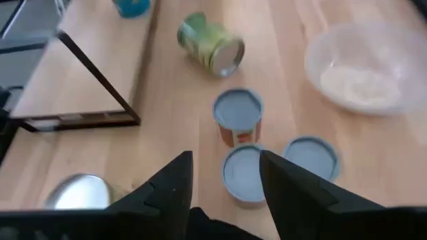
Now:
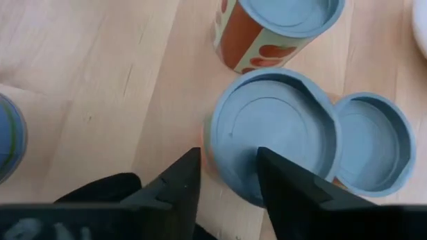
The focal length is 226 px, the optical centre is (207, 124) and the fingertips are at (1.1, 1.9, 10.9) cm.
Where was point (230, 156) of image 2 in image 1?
[236, 188]
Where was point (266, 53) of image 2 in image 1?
[241, 137]
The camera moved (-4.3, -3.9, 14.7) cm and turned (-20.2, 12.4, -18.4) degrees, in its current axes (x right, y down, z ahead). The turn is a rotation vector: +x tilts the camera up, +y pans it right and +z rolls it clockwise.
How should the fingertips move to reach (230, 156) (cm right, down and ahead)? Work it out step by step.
Match in image 1: (236, 188)
Lens distortion: small
Corrected for the turn = (236, 188) rotated by (20.2, -12.4, 18.4) degrees = (179, 106)
Shift in x = 179 - 230 = -51 px
Pixels from centre = 179 - 207 = -28 px
Depth = (focal length * move right - pixels from centre * move ahead) / shift = (226 * (-4.3) - (-28) * 14.7) / (-51) = (-971.8 - (-411.6)) / (-51) = -560.2 / (-51) = 11.0 cm
Right of the camera = (x - centre x) * depth / focal length = (230 - 207) * 11.0 / 226 = 1.1 cm
Down from the camera = (y - centre y) * depth / focal length = (156 - 124) * 11.0 / 226 = 1.6 cm
Offset = (right, down, depth) - fingertips = (1.1, 1.6, 11.0) - (1.1, 1.9, 10.9) = (0.0, -0.3, 0.1) cm
If I closed now, would that point be between the fingertips? yes
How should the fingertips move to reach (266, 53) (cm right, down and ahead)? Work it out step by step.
Match in image 1: (241, 137)
Lens distortion: small
Corrected for the turn = (241, 137) rotated by (20.2, -12.4, 18.4) degrees = (200, 59)
Shift in x = 200 - 266 = -66 px
Pixels from centre = 200 - 207 = -7 px
Depth = (focal length * move right - pixels from centre * move ahead) / shift = (226 * (-4.3) - (-7) * 14.7) / (-66) = (-971.8 - (-102.9)) / (-66) = -868.9 / (-66) = 13.2 cm
Right of the camera = (x - centre x) * depth / focal length = (266 - 207) * 13.2 / 226 = 3.4 cm
Down from the camera = (y - centre y) * depth / focal length = (53 - 124) * 13.2 / 226 = -4.1 cm
Offset = (right, down, depth) - fingertips = (3.4, -4.1, 13.2) - (1.1, 1.9, 10.9) = (2.3, -6.0, 2.3) cm
If I closed now, would that point be between the fingertips? no
